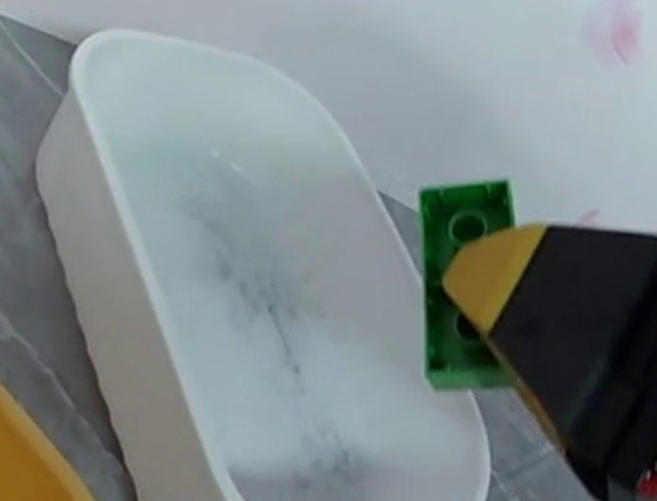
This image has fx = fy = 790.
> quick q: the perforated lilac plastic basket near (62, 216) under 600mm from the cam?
Perforated lilac plastic basket not visible
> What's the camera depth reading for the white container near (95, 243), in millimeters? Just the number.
284
